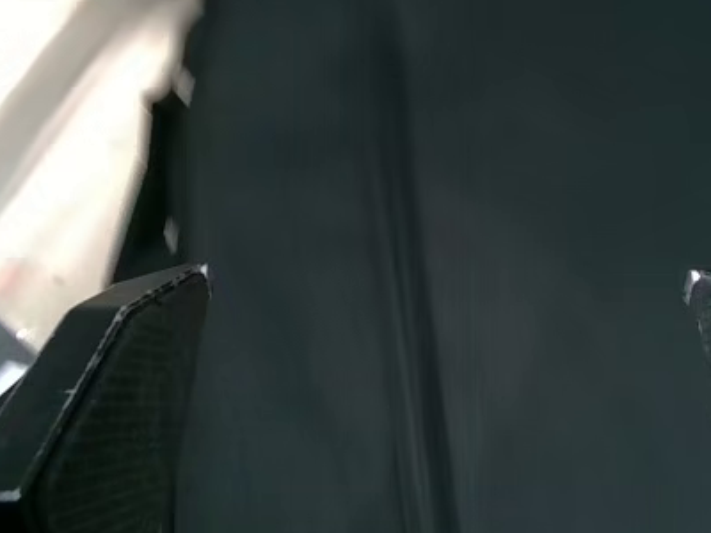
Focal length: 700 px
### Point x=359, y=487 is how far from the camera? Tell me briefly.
Close to 24.3 cm.

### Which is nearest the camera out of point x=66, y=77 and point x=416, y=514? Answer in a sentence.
Point x=416, y=514 is nearer the lens.

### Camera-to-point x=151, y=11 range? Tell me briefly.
Close to 44.1 cm.

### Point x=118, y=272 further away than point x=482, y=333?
yes

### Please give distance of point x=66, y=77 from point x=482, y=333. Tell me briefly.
About 33.5 cm.

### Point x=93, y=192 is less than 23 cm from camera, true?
no

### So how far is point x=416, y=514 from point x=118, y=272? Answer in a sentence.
I'd say 18.0 cm.

